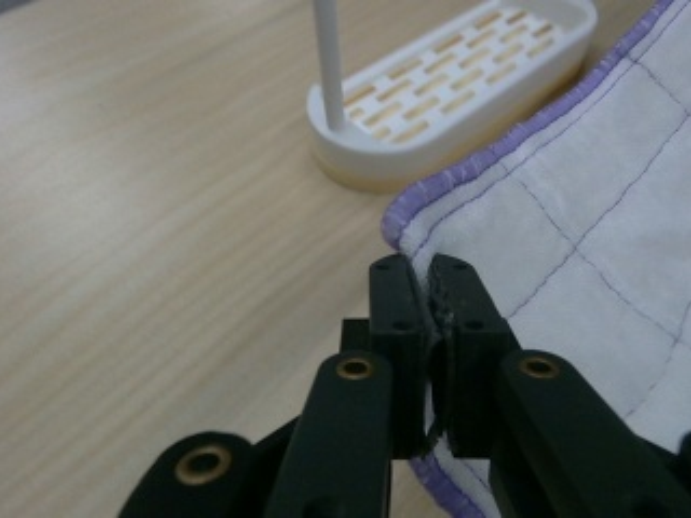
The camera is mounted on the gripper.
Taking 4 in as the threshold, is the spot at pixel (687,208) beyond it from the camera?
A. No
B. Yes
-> B. Yes
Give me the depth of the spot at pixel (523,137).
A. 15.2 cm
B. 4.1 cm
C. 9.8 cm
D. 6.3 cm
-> A. 15.2 cm
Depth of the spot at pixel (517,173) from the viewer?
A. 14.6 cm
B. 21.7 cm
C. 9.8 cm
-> A. 14.6 cm
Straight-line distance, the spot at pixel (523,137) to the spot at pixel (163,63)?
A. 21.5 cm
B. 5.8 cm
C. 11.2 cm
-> A. 21.5 cm
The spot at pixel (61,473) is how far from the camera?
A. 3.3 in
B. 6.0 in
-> B. 6.0 in
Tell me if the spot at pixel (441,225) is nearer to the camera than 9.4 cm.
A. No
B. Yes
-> A. No
